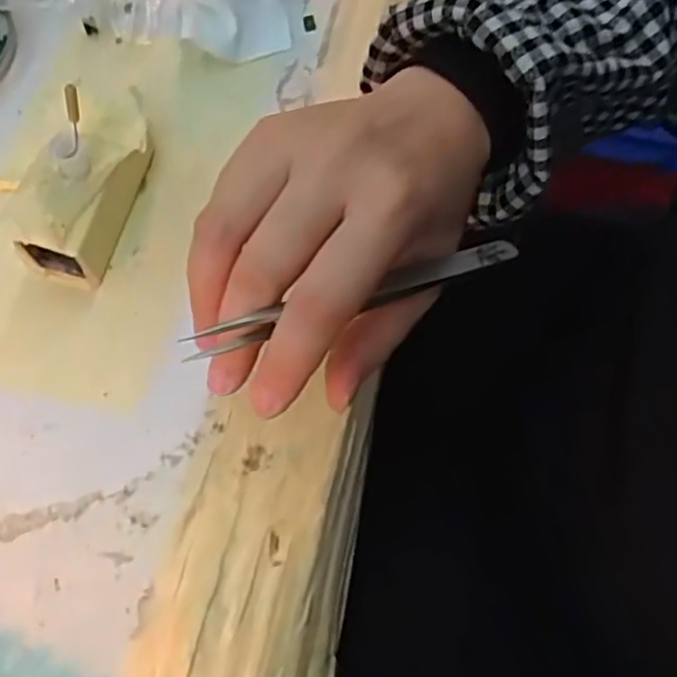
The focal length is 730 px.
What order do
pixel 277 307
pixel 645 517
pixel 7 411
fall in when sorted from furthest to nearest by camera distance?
pixel 645 517, pixel 7 411, pixel 277 307

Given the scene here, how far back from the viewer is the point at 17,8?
35.6 cm

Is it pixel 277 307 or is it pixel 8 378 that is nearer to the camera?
pixel 277 307

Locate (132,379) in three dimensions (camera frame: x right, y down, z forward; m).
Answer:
(-0.090, 0.018, 0.311)

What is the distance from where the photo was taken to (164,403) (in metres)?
0.307

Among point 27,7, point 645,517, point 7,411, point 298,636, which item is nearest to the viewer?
point 298,636

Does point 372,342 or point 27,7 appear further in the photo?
point 27,7

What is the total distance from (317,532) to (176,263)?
13.9cm

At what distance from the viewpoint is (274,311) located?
0.228 m

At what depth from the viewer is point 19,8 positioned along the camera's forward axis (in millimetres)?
356

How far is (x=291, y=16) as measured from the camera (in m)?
0.380

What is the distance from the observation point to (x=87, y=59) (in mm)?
359

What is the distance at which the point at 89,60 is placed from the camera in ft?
1.180

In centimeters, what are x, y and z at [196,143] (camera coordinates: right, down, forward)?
(-6.9, -9.4, 35.3)

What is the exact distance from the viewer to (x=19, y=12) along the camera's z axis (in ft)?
1.168

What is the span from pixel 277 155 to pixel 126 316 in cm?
12.5

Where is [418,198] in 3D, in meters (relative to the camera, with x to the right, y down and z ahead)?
(0.025, -0.043, 0.229)

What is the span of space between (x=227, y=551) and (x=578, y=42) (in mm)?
251

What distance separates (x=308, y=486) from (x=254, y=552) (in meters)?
0.034

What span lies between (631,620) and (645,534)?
0.171 feet

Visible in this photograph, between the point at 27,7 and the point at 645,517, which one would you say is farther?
the point at 645,517

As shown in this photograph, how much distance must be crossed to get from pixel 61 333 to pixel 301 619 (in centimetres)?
16.1

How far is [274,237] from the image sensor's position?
224mm
